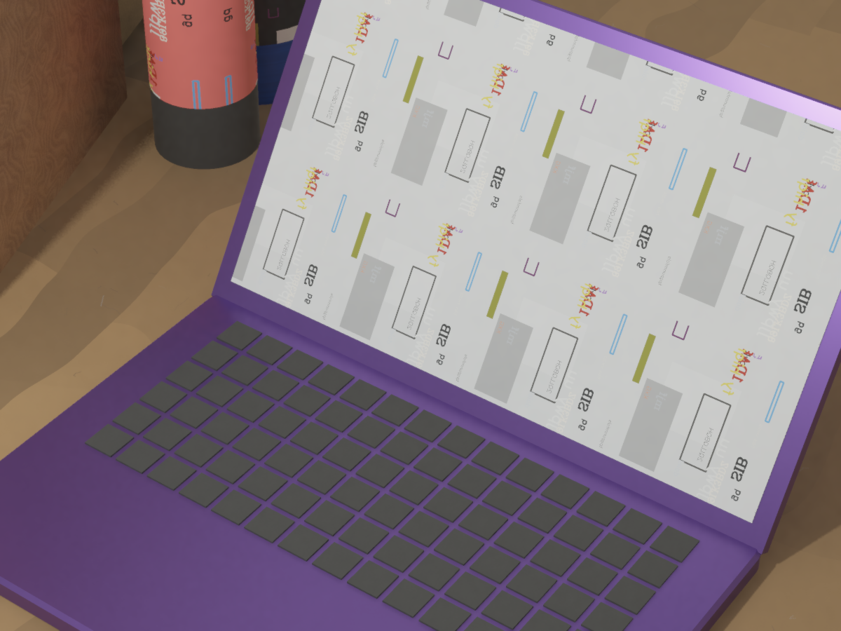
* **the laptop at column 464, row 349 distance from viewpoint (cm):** 98
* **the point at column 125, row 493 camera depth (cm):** 94
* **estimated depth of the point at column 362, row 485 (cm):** 94
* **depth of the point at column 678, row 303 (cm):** 93
